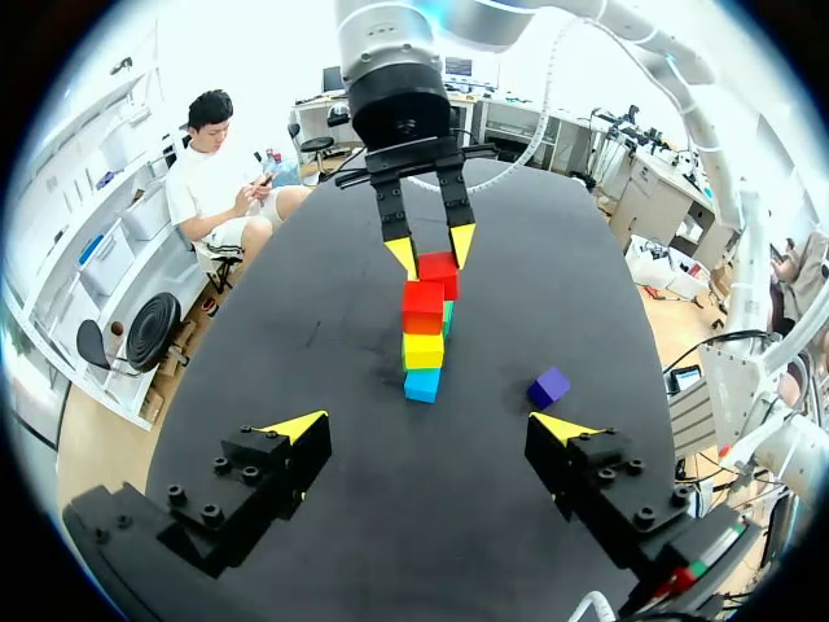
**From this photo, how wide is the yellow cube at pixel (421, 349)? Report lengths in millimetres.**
Around 32 mm

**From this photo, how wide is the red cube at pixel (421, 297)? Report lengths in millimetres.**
Around 29 mm

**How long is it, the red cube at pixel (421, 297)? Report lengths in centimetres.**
Around 4.0 cm

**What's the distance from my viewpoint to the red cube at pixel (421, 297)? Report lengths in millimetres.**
Around 206 mm

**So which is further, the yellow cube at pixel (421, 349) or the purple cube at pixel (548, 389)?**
The purple cube

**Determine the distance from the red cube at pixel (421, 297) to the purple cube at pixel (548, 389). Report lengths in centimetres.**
Around 16.3 cm

